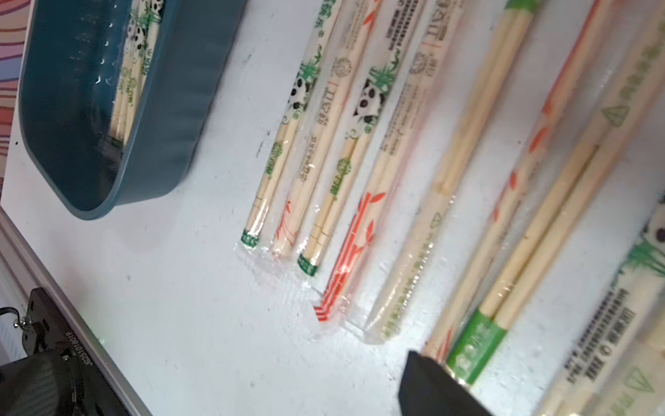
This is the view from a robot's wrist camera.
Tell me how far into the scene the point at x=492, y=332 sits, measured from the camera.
About 7.6 inches
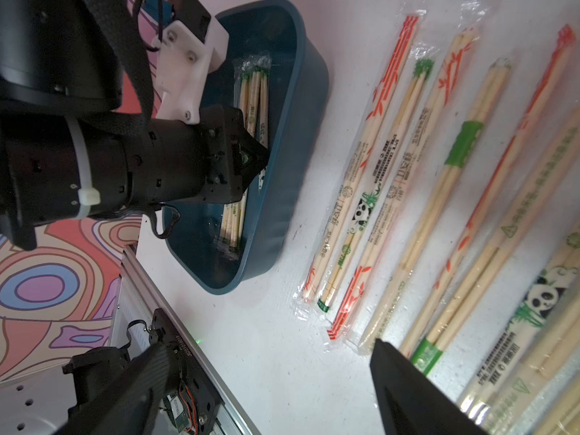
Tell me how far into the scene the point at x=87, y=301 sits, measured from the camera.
About 20.1 inches
